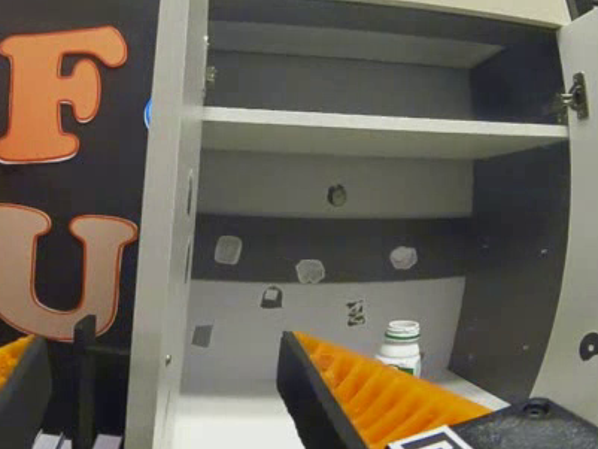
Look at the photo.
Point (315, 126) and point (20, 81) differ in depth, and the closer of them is point (315, 126).
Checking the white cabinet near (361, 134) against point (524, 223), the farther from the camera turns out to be point (524, 223).
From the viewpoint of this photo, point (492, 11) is 50.3 cm away.
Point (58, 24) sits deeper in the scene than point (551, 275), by 14.5 cm.
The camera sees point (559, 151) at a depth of 58.1 cm.
